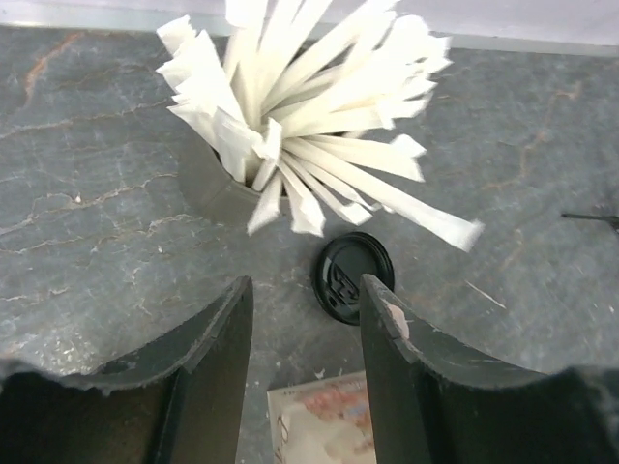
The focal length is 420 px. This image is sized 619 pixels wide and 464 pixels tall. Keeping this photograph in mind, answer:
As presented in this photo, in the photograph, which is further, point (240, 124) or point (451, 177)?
point (451, 177)

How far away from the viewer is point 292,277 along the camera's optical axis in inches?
16.54

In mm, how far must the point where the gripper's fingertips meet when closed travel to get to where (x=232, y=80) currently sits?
150

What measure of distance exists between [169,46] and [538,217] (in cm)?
52.3

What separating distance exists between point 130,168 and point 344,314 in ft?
0.800

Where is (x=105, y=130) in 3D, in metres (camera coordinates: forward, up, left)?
(0.370, 0.090, 0.181)

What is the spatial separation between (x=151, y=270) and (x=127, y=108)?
0.148m

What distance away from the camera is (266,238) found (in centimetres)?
41.4

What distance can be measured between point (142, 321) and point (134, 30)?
26.8cm

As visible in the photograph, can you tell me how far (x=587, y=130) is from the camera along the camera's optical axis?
606 mm

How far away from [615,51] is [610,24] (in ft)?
0.276

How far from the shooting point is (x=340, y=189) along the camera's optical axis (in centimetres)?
22.7

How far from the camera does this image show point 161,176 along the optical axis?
38.3 cm

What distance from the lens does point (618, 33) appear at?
623mm

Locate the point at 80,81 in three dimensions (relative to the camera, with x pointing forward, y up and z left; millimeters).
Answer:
(366, 132, 202)

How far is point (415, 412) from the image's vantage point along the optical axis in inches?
2.65

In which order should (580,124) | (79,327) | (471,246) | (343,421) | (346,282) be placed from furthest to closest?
(580,124) → (471,246) → (346,282) → (79,327) → (343,421)

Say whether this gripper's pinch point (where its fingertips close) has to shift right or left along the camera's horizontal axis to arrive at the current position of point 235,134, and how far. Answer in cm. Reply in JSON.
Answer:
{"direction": "left", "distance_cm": 2.9}

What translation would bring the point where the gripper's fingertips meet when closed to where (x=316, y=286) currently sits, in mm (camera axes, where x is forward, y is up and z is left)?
(260, -34, -9)

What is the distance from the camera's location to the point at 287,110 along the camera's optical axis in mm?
274

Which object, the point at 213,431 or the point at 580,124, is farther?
the point at 580,124

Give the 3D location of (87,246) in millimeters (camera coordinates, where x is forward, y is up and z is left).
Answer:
(356, -12, 190)

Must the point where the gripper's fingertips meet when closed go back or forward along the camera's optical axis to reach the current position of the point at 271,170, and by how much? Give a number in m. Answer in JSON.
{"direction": "forward", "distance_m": 0.079}

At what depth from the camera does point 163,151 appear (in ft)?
1.267

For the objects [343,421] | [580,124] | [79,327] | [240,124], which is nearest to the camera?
[240,124]

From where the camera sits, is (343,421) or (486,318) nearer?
(343,421)

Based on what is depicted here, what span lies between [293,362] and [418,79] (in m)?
0.295
